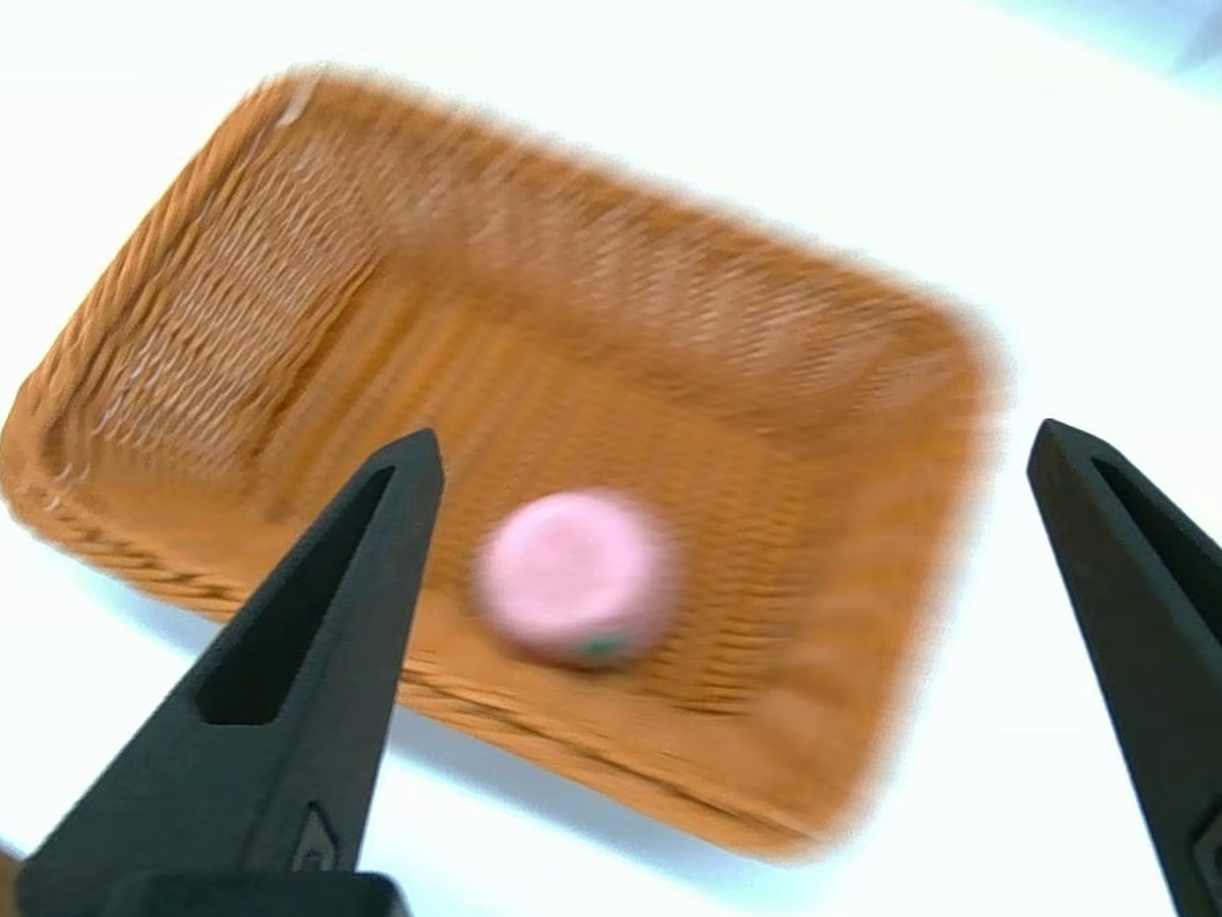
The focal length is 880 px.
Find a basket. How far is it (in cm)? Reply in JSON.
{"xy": [391, 273], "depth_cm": 39.7}
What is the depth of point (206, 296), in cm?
33.6
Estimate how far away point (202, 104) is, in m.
0.423
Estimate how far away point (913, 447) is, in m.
0.347
